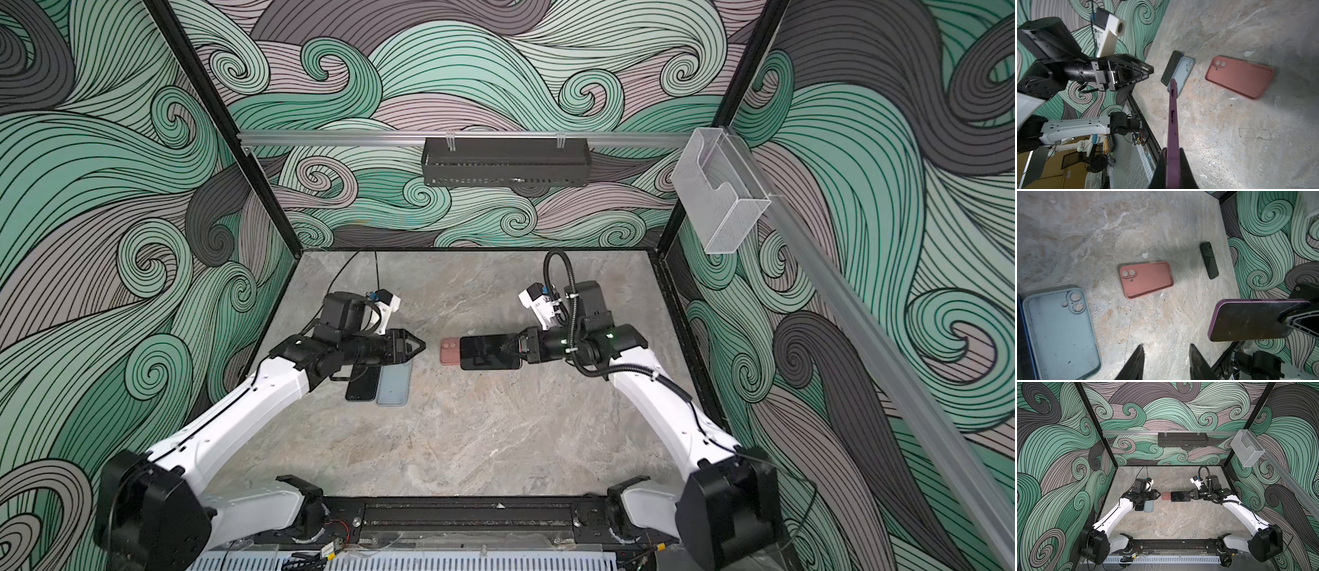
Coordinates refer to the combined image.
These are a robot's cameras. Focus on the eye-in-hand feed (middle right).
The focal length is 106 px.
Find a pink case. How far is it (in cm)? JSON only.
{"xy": [1147, 279], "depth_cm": 28.5}
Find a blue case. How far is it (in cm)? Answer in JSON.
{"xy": [1061, 330], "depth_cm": 17.7}
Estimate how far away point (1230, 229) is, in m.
0.664
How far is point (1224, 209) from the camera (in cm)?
67.2
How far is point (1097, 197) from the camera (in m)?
0.240
